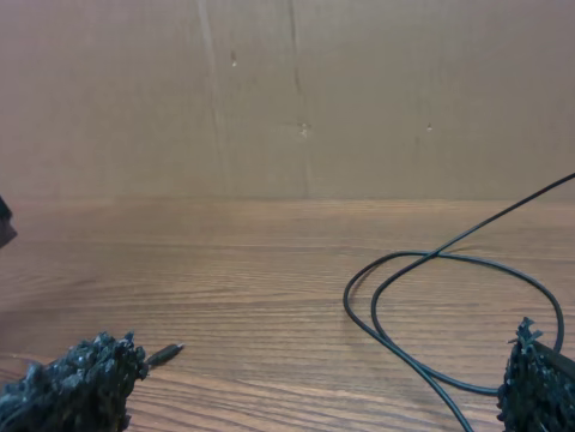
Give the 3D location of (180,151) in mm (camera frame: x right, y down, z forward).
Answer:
(-184, -111, 693)

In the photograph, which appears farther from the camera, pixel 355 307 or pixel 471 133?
pixel 471 133

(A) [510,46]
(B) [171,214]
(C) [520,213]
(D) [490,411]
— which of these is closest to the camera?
(D) [490,411]

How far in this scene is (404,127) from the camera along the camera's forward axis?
56.8cm

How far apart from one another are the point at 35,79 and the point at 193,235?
0.42m

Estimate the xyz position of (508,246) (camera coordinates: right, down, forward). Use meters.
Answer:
(0.271, 0.038, 0.452)

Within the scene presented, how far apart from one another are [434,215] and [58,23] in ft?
2.20

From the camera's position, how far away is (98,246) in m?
0.59

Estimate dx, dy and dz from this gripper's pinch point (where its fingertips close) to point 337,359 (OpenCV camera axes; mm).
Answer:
(35, 89, 238)

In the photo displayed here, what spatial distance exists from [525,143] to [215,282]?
1.532 feet

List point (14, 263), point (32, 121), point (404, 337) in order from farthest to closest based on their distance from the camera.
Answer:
point (32, 121), point (14, 263), point (404, 337)

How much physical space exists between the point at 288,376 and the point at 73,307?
0.28 meters

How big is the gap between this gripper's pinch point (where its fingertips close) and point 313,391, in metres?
0.24

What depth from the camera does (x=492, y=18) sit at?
0.48 m

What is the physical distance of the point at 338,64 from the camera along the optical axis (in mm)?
560

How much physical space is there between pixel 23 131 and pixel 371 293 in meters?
0.73

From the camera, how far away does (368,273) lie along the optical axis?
44.1 cm

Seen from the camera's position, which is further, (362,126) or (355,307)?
(362,126)

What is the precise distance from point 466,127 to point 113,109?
0.58 meters

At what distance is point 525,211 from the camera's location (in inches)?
20.63

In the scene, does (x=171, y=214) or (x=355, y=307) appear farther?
(x=171, y=214)

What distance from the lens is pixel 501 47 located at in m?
0.49

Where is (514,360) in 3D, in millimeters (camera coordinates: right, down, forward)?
(54, 35, 88)

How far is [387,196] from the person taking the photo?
24.35 inches

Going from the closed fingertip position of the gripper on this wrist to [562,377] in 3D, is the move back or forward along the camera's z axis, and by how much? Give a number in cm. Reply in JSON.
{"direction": "back", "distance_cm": 2.5}

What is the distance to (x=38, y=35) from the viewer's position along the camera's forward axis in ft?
2.23

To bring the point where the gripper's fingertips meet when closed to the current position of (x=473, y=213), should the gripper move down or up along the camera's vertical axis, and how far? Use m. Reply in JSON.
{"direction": "up", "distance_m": 0.039}
